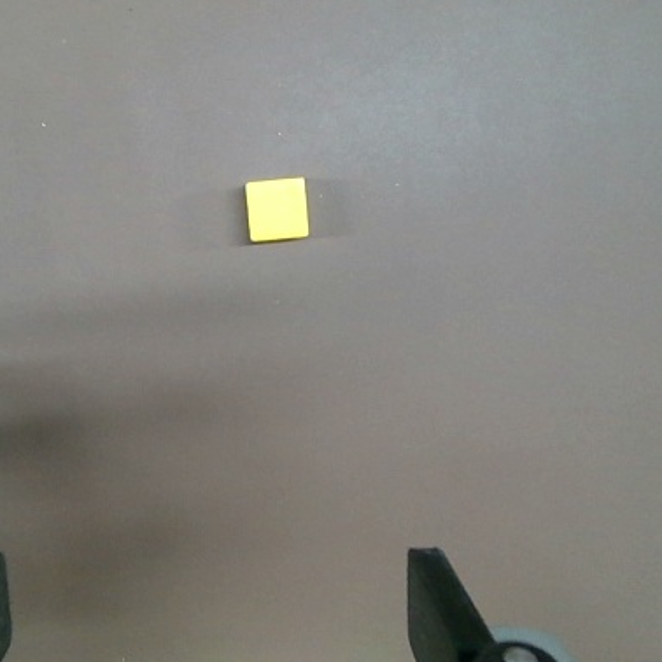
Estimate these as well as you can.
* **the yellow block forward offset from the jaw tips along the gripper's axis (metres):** 0.431
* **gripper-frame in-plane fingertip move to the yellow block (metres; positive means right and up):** [0.036, 0.106]
